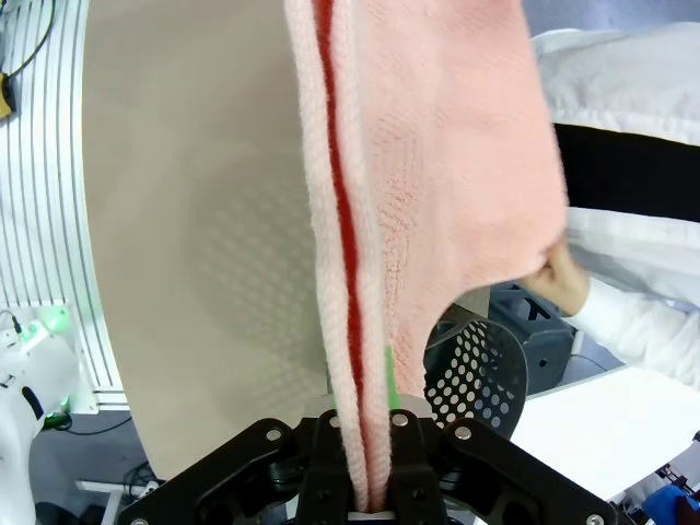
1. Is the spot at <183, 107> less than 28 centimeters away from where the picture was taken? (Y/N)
N
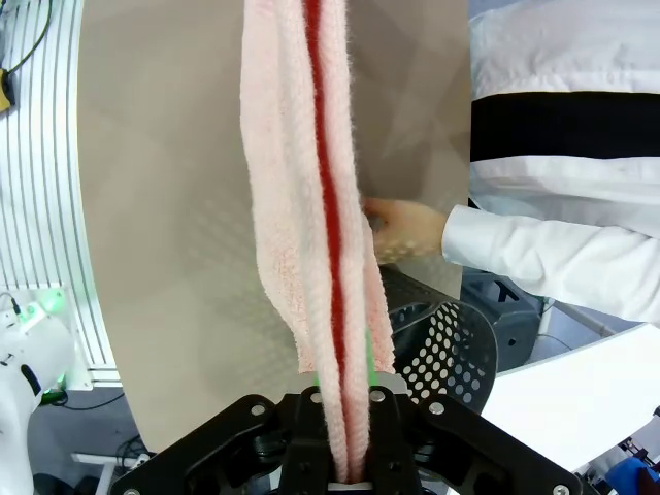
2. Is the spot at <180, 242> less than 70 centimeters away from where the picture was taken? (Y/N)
Y
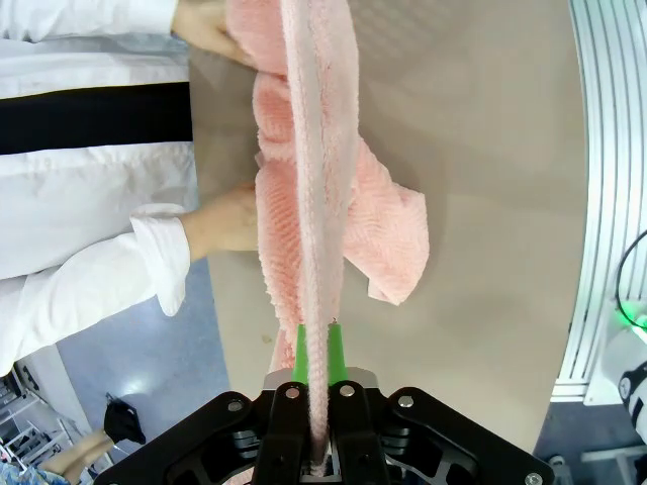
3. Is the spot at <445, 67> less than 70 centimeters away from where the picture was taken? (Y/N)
Y
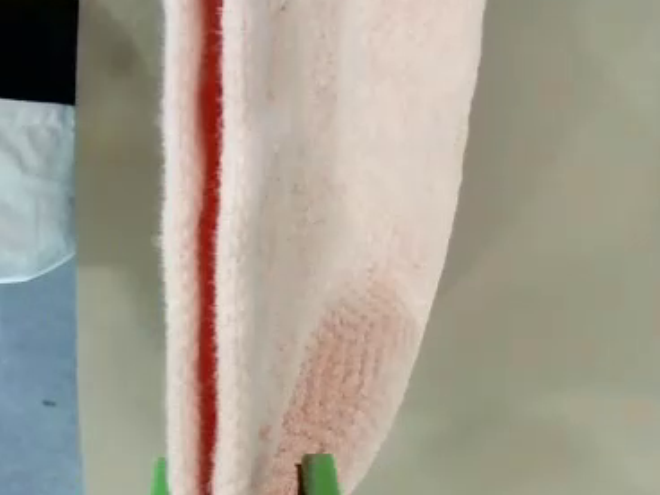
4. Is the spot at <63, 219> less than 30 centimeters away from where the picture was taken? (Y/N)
N
